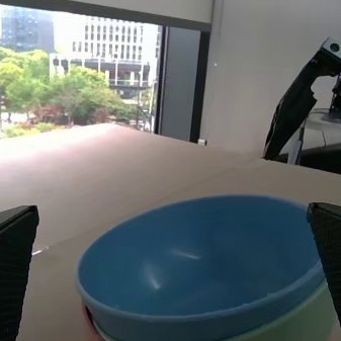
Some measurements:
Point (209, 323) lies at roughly 15.5 cm from the camera.
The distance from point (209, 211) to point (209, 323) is 12.6 cm.
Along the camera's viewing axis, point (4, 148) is 70.2 cm out.
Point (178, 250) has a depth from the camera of 27.7 cm.
